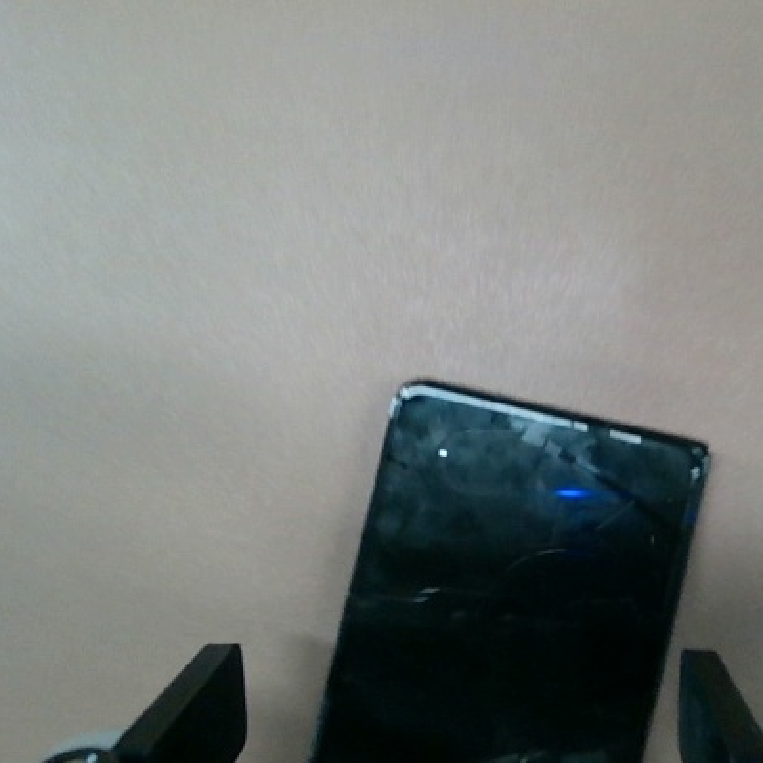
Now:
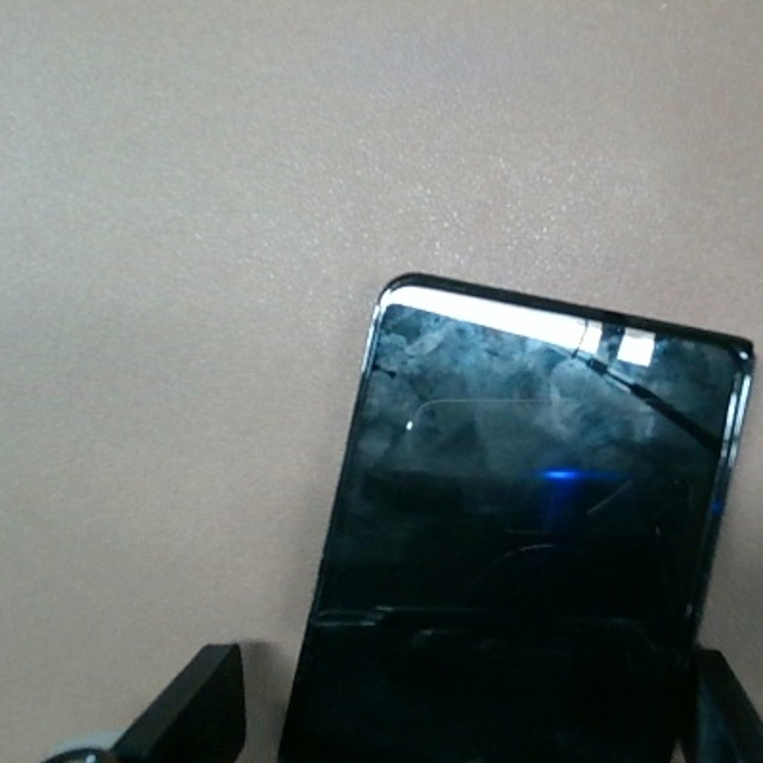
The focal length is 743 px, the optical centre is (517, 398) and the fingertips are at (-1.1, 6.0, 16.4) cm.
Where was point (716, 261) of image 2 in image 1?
[671, 365]
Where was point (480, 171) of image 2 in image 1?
[472, 285]
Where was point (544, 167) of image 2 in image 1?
[525, 283]
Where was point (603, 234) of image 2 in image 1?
[576, 340]
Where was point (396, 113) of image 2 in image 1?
[400, 236]
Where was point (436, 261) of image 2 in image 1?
[436, 363]
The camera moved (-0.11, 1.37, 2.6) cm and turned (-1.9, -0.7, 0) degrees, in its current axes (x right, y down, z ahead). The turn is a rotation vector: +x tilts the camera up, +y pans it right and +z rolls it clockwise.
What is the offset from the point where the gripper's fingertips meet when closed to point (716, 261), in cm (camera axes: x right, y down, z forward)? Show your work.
Match in image 1: (671, 365)
Lens distortion: small
With the camera's turn undone = (671, 365) rotated by (1.9, 0.7, 0) degrees = (681, 340)
Shift in y = 340 - 261 = 79 px
Pixels from centre = 340 - 398 = -58 px
Depth = (focal length * move down - pixels from centre * move ahead) / shift = (743 * 1.37 - (-58) * 2.6) / 79 = (1017.91 - (-150.8)) / 79 = 1168.71 / 79 = 14.8 cm
Right of the camera = (x - centre x) * depth / focal length = (716 - 517) * 14.8 / 743 = 4.0 cm
Down from the camera = (y - centre y) * depth / focal length = (261 - 398) * 14.8 / 743 = -2.7 cm
Offset = (right, down, depth) - fingertips = (4.0, -2.7, 14.8) - (-1.1, 6.0, 16.4) = (5.1, -8.7, -1.6) cm
Between the fingers? no
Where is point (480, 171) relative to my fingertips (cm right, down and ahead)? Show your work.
Match in image 1: (472, 285)
Lens distortion: small
With the camera's turn undone = (472, 285) rotated by (1.9, 0.7, 0) degrees = (481, 260)
Shift in y = 260 - 171 = 89 px
Pixels from centre = 260 - 398 = -138 px
Depth = (focal length * move down - pixels from centre * move ahead) / shift = (743 * 1.37 - (-138) * 2.6) / 89 = (1017.91 - (-358.8)) / 89 = 1376.71 / 89 = 15.5 cm
Right of the camera = (x - centre x) * depth / focal length = (480 - 517) * 15.5 / 743 = -0.8 cm
Down from the camera = (y - centre y) * depth / focal length = (171 - 398) * 15.5 / 743 = -4.7 cm
Offset = (right, down, depth) - fingertips = (-0.8, -4.7, 15.5) - (-1.1, 6.0, 16.4) = (0.3, -10.7, -0.9) cm
Between the fingers? no
